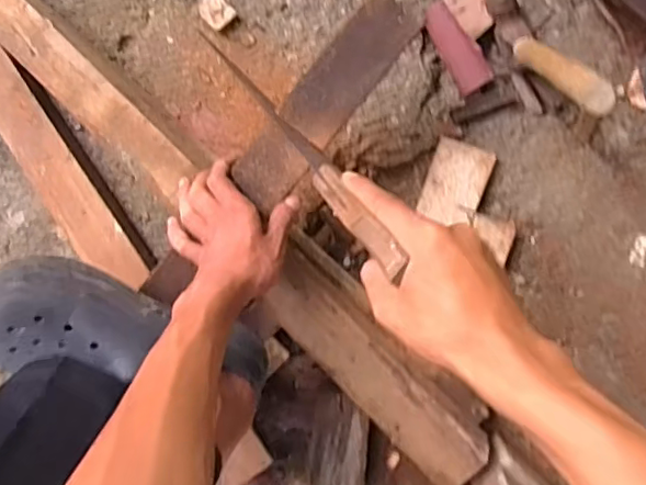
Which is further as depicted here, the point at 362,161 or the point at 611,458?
the point at 362,161

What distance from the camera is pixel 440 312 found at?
393 mm

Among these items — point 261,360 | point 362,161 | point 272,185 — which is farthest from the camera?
point 362,161

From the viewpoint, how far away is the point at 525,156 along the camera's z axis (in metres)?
0.684

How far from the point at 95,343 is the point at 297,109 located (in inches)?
10.49

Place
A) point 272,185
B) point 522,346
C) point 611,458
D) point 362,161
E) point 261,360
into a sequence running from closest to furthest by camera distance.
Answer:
point 611,458 → point 522,346 → point 272,185 → point 261,360 → point 362,161

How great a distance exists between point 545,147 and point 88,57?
491 millimetres

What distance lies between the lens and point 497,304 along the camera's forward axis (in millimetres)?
393

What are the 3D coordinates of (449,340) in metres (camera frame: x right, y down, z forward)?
(0.071, 0.053, 0.391)

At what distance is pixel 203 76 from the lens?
684 mm

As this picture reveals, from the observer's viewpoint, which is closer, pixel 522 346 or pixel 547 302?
pixel 522 346

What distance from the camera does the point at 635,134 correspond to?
0.675 m

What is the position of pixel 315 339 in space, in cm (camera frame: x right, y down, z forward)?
(-1.1, 9.1, 64.4)

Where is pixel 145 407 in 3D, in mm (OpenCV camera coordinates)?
(-107, 95, 382)

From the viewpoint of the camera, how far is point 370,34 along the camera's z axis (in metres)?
0.516

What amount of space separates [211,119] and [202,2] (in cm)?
13.2

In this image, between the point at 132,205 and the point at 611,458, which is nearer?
the point at 611,458

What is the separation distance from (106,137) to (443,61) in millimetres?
372

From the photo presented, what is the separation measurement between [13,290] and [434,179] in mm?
426

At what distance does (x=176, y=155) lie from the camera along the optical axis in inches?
24.19

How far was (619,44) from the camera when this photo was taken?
661mm

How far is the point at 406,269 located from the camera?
0.405 meters

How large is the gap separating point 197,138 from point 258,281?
9.69 inches
